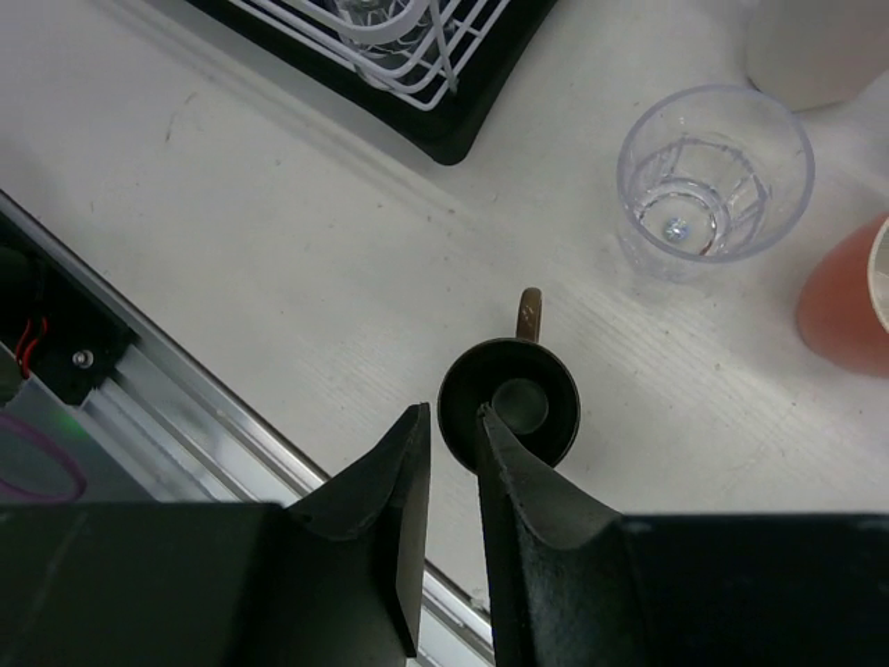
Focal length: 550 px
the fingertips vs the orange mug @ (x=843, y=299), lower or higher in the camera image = Lower
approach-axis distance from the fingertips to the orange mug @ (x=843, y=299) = 0.083 m
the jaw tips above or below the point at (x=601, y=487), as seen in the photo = Above
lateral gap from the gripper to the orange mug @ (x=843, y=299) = Right by 0.170 m
